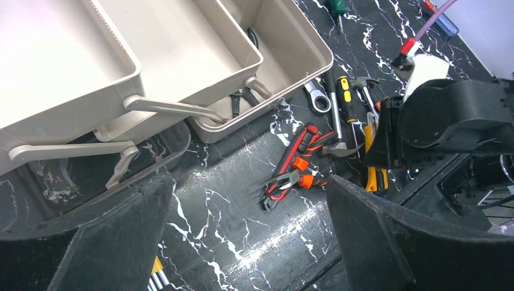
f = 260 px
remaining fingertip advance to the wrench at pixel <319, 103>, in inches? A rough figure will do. about 11 inches
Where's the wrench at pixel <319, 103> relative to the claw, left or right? right
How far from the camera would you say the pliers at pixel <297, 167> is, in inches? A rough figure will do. about 15 inches
